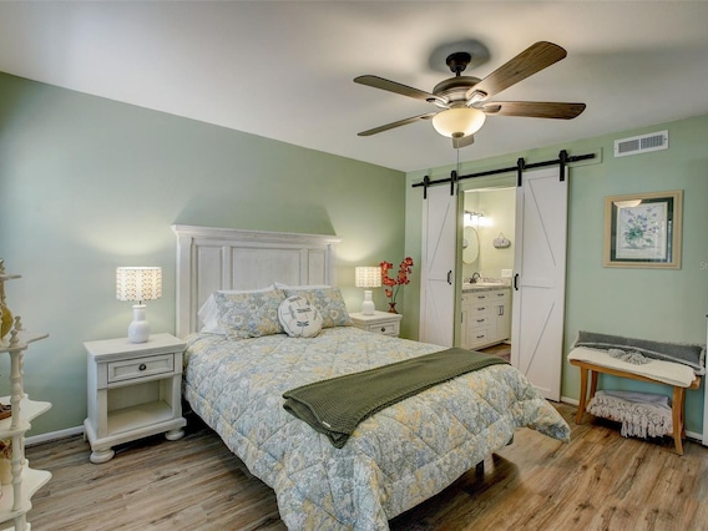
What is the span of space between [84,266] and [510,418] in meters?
3.04

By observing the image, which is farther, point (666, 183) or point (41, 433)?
point (666, 183)

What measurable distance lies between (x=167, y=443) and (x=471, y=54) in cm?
318

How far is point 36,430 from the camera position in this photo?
8.43ft

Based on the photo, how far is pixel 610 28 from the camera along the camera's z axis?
1.88 m

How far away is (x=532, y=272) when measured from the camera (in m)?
3.87

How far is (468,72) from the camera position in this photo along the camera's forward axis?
2332 mm

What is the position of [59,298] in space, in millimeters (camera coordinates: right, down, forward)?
(-2066, 232, 2589)

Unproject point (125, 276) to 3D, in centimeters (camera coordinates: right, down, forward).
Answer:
(-158, 7, 256)

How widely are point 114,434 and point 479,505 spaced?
2.28m

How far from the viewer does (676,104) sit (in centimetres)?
278

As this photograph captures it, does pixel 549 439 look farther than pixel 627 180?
No

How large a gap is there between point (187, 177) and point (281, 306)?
1.35m

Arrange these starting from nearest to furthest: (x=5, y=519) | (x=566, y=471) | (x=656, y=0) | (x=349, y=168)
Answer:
(x=5, y=519) → (x=656, y=0) → (x=566, y=471) → (x=349, y=168)

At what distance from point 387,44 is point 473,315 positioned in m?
3.94

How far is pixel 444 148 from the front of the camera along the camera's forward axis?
3.95 m

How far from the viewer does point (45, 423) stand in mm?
2589

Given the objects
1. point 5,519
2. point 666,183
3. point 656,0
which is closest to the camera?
point 5,519

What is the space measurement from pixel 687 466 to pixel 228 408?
2.97 meters

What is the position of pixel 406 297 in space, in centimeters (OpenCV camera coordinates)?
(69, 42, 500)

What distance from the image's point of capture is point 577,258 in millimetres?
3627

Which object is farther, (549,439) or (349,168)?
(349,168)

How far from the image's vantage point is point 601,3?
170 cm
